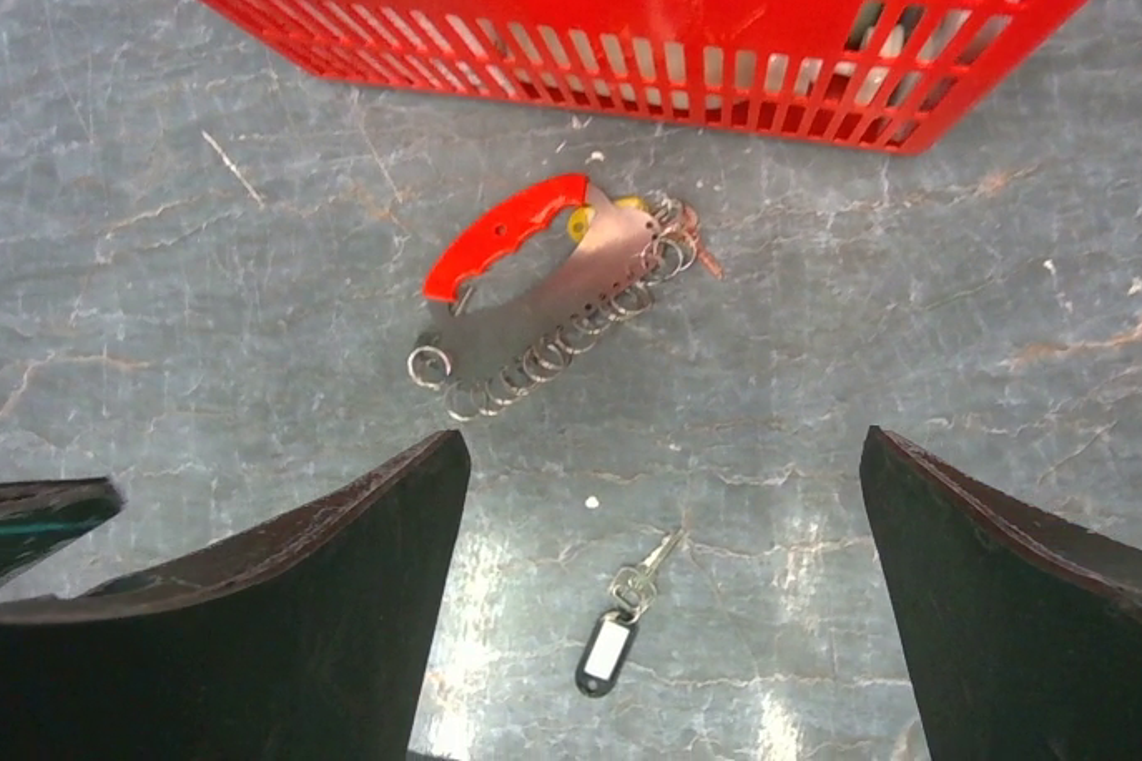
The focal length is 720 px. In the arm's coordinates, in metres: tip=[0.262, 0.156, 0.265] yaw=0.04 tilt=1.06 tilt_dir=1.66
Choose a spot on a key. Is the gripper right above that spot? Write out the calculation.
Key: pixel (632, 585)
Going straight down, the gripper lands at: (711, 474)
Gap right in the image ≈ -0.044 m
Gap up in the image ≈ -0.059 m
Image right, in the arm's axes = (cos(yaw), sin(yaw)) = (cos(0.04), sin(0.04)) = (0.999, 0.040)
Image up, in the arm's axes = (-sin(yaw), cos(yaw)) = (-0.040, 0.999)
Move = gap right × image right + gap up × image up = -0.044 × (0.999, 0.040) + (-0.059) × (-0.040, 0.999) = (-0.042, -0.061) m
Goal = tip + move = (0.262, 0.156) + (-0.042, -0.061) = (0.220, 0.095) m
Length of the move = √((-0.042)² + (-0.061)²) = 0.074 m
Lined up (within 0.02 m)? 0.074 ≥ 0.02, so no
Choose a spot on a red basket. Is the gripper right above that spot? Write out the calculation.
Red basket: pixel (833, 54)
Going straight down, the gripper lands at: (711, 474)
Gap right in the image ≈ 0.060 m
Gap up in the image ≈ 0.173 m
Image right, in the arm's axes = (cos(yaw), sin(yaw)) = (cos(0.04), sin(0.04)) = (0.999, 0.040)
Image up, in the arm's axes = (-sin(yaw), cos(yaw)) = (-0.040, 0.999)
Move = gap right × image right + gap up × image up = 0.060 × (0.999, 0.040) + 0.173 × (-0.040, 0.999) = (0.053, 0.175) m
Goal = tip + move = (0.262, 0.156) + (0.053, 0.175) = (0.315, 0.331) m
Length of the move = √(0.053² + 0.175²) = 0.183 m
Lined up (within 0.02 m)? 0.183 ≥ 0.02, so no
